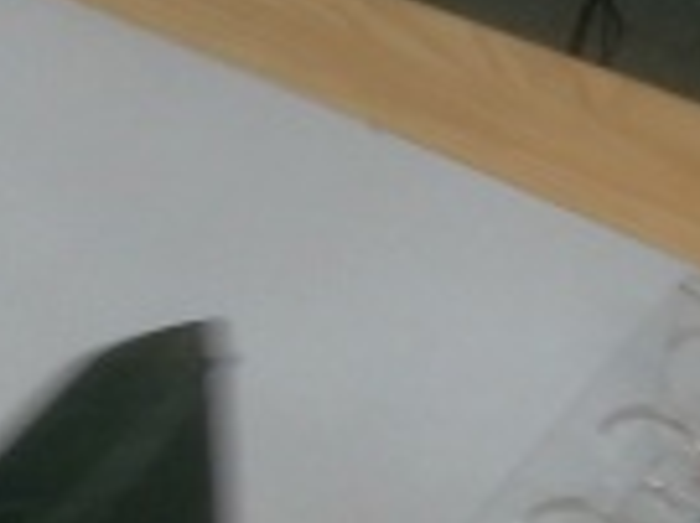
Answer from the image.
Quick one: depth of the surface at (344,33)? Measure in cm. 46.0
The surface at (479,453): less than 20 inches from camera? yes
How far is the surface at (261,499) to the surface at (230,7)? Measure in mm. 265
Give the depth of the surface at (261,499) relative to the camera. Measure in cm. 27.4
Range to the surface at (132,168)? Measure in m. 0.375
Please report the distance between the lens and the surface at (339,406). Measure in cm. 29.2
